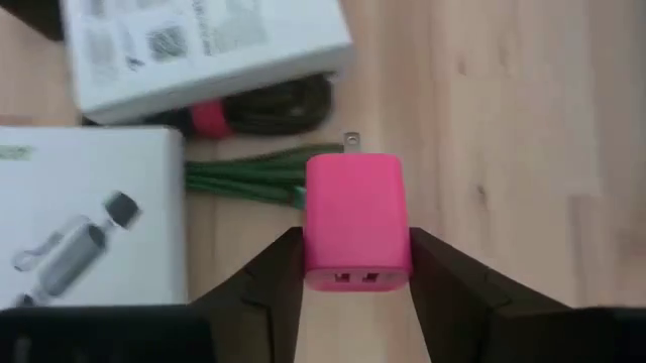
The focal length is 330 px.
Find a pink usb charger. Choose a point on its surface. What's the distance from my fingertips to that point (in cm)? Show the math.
Where the fingertips would meet: at (357, 240), depth ≈ 10.9 cm
Pink usb charger: at (357, 240), depth ≈ 9.4 cm
Ahead = object depth − fingertip depth = 9.4 − 10.9 = -1.5 cm
Right of the fingertips ≈ -0.1 cm
Down from the fingertips ≈ -0.3 cm
Total distance = √(ahead² + right² + down²) = √((-1.5)² + (-0.1)² + (-0.3)²) = 1.5 cm
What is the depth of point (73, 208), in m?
0.13
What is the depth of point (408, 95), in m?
0.19
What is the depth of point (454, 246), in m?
0.18
